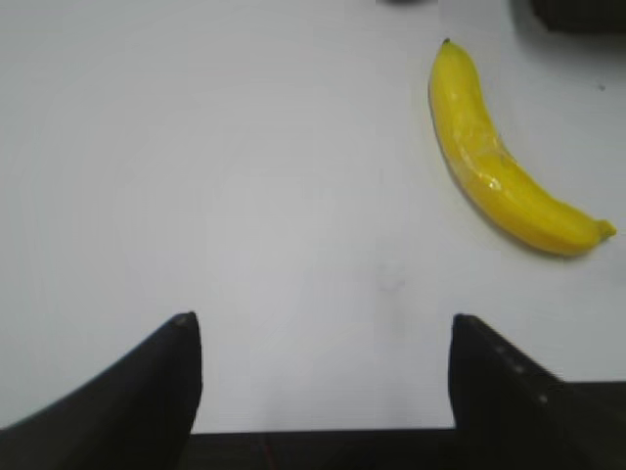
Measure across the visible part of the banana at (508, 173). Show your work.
True span ≈ 16.5 cm
Edges: (430, 80), (576, 254)
Span in the image = √((576 - 430)² + (254 - 80)²) = 227 px
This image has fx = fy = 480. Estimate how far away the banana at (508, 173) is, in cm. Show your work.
Distance = focal length · true span / span in the image = 480 · 16.5 / 227 = 34.9 cm
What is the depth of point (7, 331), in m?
0.313
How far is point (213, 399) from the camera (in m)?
0.304
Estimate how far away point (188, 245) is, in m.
0.341
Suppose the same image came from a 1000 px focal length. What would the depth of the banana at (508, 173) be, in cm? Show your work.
Distance = focal length · true span / span in the image = 1000 · 16.5 / 227 = 72.7 cm
